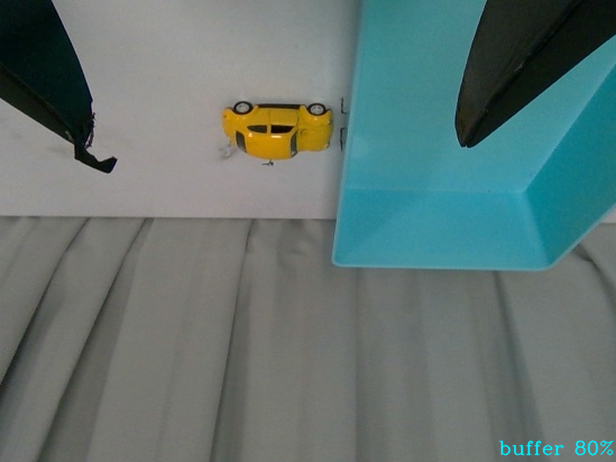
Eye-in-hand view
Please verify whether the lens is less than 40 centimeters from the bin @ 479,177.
No.
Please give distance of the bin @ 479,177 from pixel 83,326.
47.2 centimeters.
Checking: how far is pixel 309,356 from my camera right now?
46.6 centimeters.
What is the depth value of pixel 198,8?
35.5 centimeters.
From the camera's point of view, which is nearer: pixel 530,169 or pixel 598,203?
Pixel 598,203.
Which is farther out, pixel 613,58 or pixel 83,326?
Pixel 83,326.
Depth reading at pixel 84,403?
46.2 centimeters.
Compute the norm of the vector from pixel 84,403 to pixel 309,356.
23.5 centimeters.
